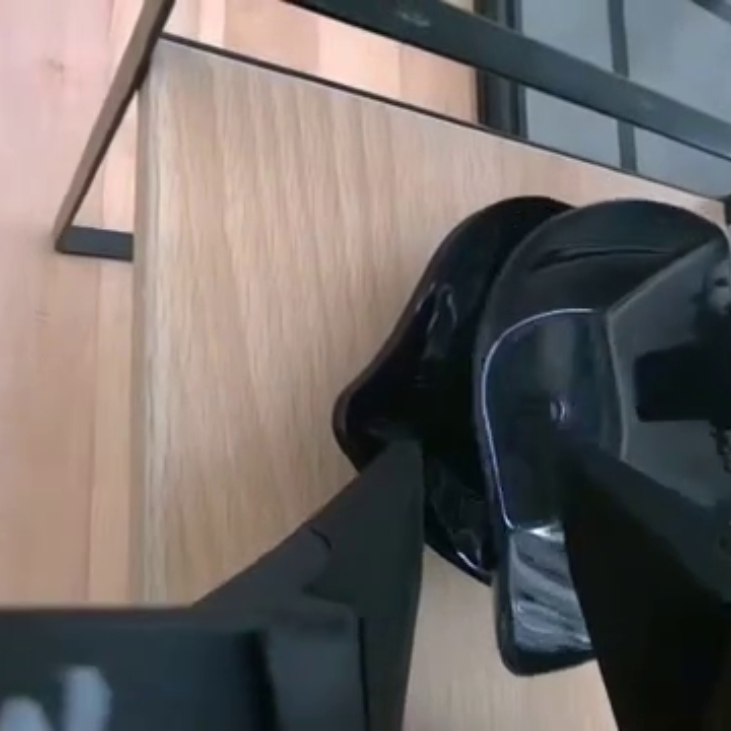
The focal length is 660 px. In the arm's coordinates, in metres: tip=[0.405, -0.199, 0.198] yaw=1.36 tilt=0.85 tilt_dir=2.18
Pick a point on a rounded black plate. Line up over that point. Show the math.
Rounded black plate: at (411, 386)
Spot straight below the gripper: (423, 481)
Error right in the image ≈ -0.002 m
Error up in the image ≈ 0.018 m
Image right, in the arm's axes = (cos(yaw), sin(yaw)) = (cos(1.36), sin(1.36)) = (0.209, 0.978)
Image up, in the arm's axes = (-sin(yaw), cos(yaw)) = (-0.978, 0.209)
Move = error right × image right + error up × image up = -0.002 × (0.209, 0.978) + 0.018 × (-0.978, 0.209) = (-0.018, 0.002) m
Goal = tip + move = (0.405, -0.199) + (-0.018, 0.002) = (0.387, -0.197) m
Length of the move = √((-0.018)² + 0.002²) = 0.018 m
Already lined up (within 0.02 m)? 0.018 < 0.02, so yes
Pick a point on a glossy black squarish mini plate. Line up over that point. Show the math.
Glossy black squarish mini plate: at (624, 348)
Spot straight below the gripper: (423, 481)
Error right in the image ≈ 0.033 m
Error up in the image ≈ 0.027 m
Image right, in the arm's axes = (cos(yaw), sin(yaw)) = (cos(1.36), sin(1.36)) = (0.209, 0.978)
Image up, in the arm's axes = (-sin(yaw), cos(yaw)) = (-0.978, 0.209)
Move = error right × image right + error up × image up = 0.033 × (0.209, 0.978) + 0.027 × (-0.978, 0.209) = (-0.020, 0.038) m
Goal = tip + move = (0.405, -0.199) + (-0.020, 0.038) = (0.385, -0.161) m
Length of the move = √((-0.020)² + 0.038²) = 0.043 m
Already lined up (within 0.02 m)? 0.043 ≥ 0.02, so no
